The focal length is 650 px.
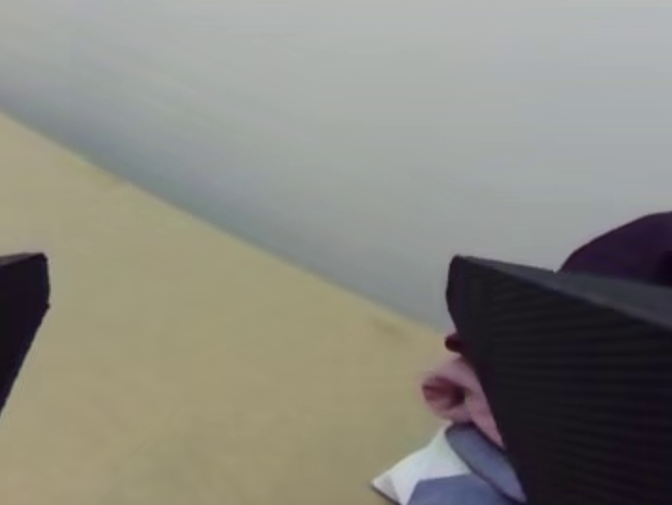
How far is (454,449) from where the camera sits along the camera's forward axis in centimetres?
32.5

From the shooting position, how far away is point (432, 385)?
0.331 metres

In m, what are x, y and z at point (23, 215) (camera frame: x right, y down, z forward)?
(-0.238, -0.021, 0.457)

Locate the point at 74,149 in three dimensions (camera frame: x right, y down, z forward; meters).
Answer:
(-0.293, -0.109, 0.680)

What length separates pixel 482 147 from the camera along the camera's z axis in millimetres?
593

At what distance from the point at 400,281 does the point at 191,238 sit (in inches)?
8.29

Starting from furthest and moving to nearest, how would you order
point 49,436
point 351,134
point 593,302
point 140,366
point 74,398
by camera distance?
point 351,134
point 140,366
point 74,398
point 49,436
point 593,302

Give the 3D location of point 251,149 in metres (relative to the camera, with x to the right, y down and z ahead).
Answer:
(-0.084, -0.102, 0.637)

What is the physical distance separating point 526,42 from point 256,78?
0.866 ft

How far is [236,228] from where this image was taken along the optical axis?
2.173 ft

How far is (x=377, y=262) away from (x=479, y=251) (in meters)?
0.100

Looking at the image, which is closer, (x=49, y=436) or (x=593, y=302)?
(x=593, y=302)

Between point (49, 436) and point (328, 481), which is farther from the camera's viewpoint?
point (328, 481)

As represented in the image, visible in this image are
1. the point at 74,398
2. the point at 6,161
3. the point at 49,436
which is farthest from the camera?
the point at 6,161

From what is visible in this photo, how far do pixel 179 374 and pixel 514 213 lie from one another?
0.365m

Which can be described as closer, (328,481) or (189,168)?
(328,481)

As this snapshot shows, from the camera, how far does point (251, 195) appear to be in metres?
0.649

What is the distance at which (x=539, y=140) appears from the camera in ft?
1.906

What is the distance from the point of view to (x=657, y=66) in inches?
21.26

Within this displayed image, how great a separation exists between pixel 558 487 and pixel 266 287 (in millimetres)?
463

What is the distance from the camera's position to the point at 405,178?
614 millimetres

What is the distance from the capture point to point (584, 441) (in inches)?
2.94

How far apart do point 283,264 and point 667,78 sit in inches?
15.82
